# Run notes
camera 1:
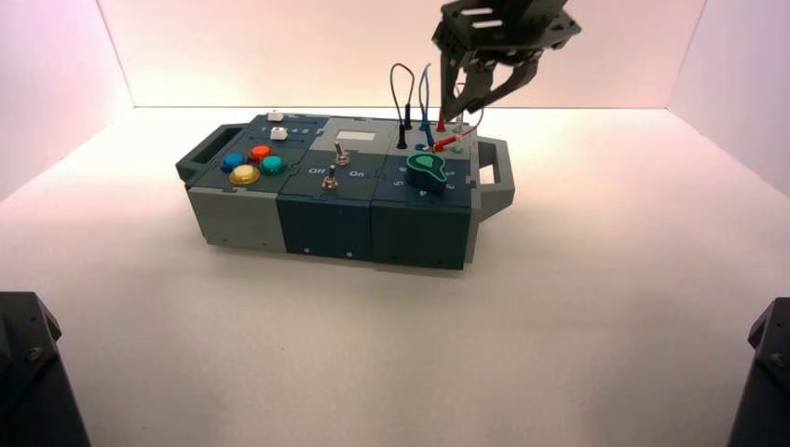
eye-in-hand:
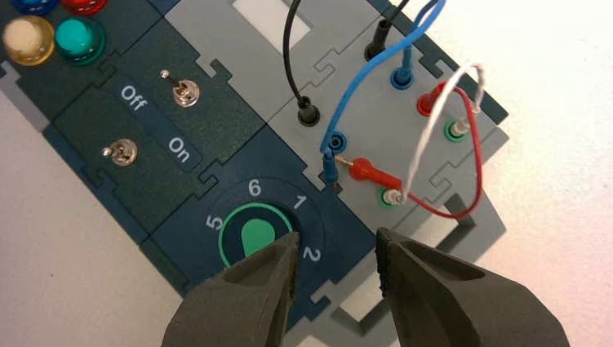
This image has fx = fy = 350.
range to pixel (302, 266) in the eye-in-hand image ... 0.204 metres
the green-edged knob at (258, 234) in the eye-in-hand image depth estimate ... 0.187 metres
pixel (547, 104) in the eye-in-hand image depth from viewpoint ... 0.281 metres
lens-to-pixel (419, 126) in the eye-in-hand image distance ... 0.208 metres
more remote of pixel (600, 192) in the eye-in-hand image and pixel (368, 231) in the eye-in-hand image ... pixel (600, 192) in the eye-in-hand image
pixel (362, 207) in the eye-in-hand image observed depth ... 0.205 metres
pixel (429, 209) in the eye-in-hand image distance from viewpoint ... 0.195 metres
